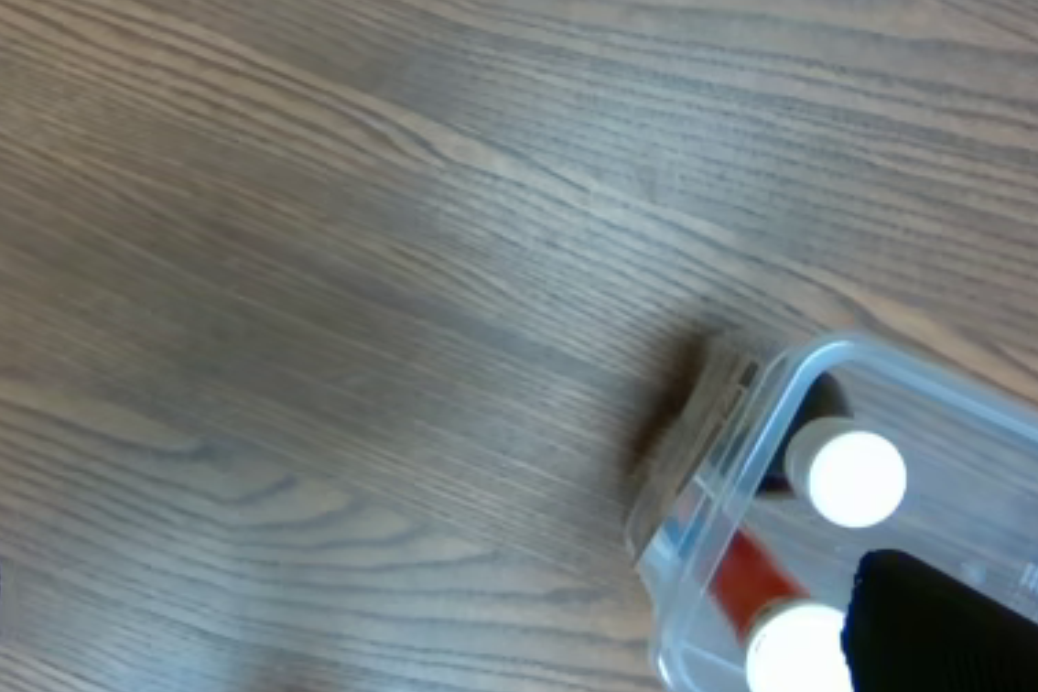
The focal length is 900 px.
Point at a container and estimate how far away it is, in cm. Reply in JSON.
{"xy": [1033, 512], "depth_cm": 38.5}
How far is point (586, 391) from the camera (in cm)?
37.8
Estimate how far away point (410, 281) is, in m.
0.374
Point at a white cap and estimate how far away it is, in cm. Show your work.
Pixel: (844, 459)
Edge pixels: (800, 428), (894, 512)
Apparent size = sqrt((894 - 800)**2 + (512 - 428)**2) = 126 px
Physical size ~ 3.6 cm
Distance = focal length * physical size / apparent size = 900 * 3.6 / 126 = 25.7 cm
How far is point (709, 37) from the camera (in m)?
0.367
